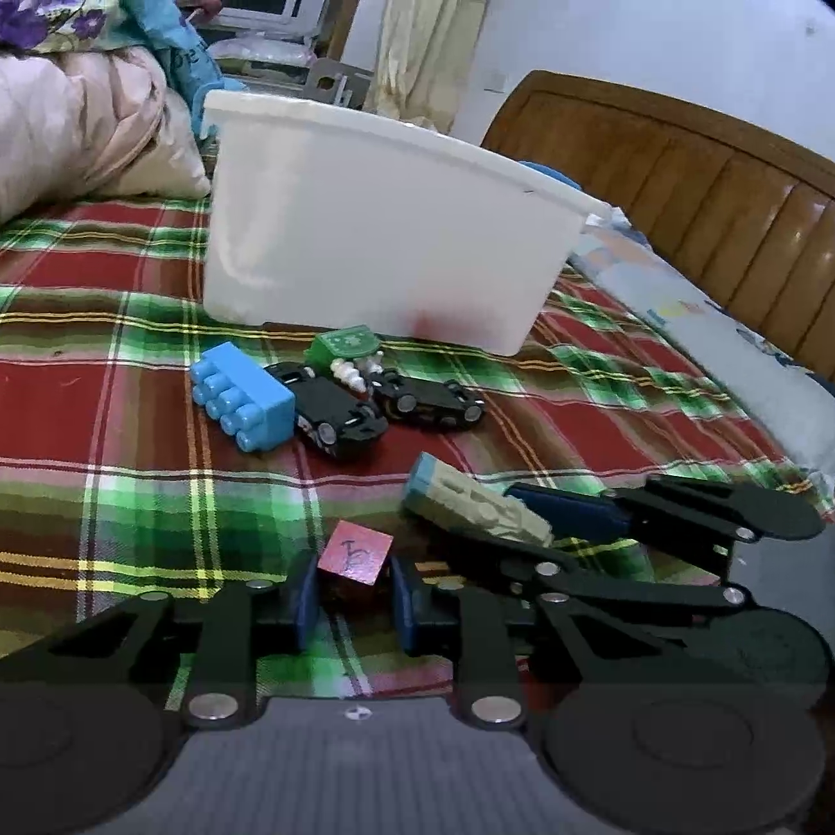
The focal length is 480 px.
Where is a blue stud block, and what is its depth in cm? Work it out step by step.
Pixel: (241, 395)
Opposite edges: (218, 423), (269, 373)
Span in the image = sqrt((269 - 218)^2 + (423 - 373)^2) = 71 px
Real span: about 2.9 cm
Depth = focal length * real span / span in the image = 480 * 2.9 / 71 = 19.6 cm
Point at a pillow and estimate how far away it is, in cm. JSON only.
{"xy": [739, 360], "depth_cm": 50.8}
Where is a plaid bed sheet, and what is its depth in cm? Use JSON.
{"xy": [33, 418], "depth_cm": 16.9}
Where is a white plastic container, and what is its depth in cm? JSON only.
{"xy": [379, 238], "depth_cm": 25.9}
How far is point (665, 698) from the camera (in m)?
0.053
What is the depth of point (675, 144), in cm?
80.2
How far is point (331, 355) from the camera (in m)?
0.236
